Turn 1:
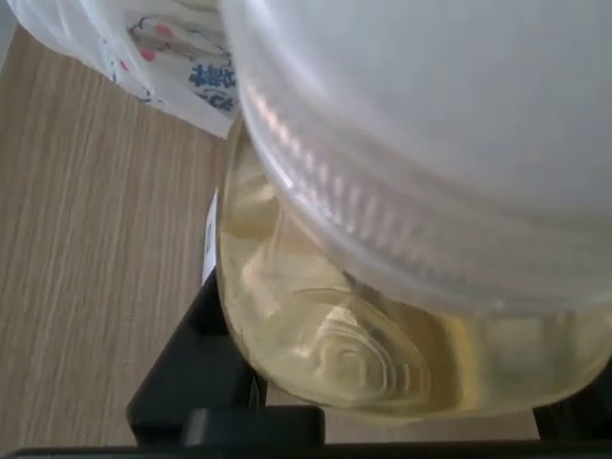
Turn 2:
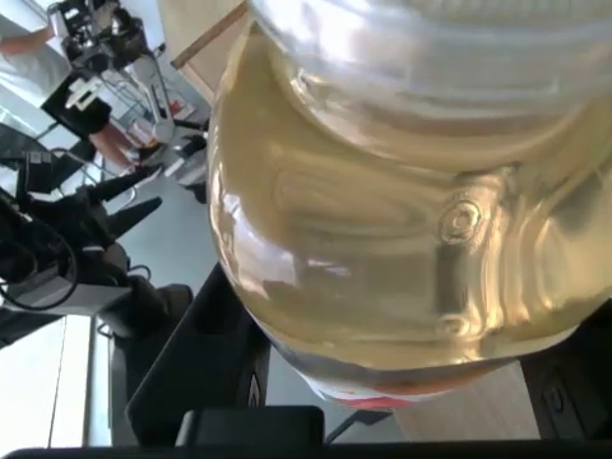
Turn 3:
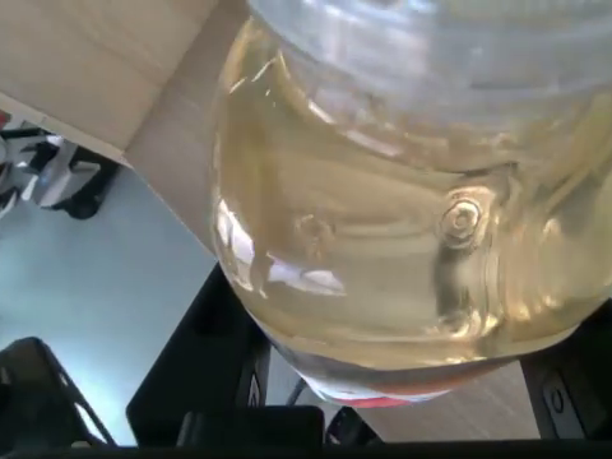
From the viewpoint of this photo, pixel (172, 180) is 59.2 cm away.
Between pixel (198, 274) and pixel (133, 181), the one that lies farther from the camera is pixel (133, 181).
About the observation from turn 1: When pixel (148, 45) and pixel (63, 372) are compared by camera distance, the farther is pixel (148, 45).
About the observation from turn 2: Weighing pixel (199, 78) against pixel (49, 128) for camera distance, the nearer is pixel (199, 78).
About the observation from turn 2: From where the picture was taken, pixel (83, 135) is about 262.5 cm away.
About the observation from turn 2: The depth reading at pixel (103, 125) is 272.5 cm.
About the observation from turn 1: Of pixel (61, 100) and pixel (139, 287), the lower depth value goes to pixel (139, 287).
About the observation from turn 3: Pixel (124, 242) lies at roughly 187.5 cm from the camera.
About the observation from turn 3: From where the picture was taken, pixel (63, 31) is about 56.5 cm away.
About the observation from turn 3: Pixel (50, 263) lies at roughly 214.4 cm from the camera.
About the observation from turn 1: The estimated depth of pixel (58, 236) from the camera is 26.3 cm.
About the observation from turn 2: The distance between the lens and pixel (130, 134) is 293.6 cm.
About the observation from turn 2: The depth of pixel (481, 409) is 39.6 cm.
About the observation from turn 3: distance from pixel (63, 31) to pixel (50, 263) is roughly 187.8 cm
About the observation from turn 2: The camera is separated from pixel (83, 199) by 56.5 cm.
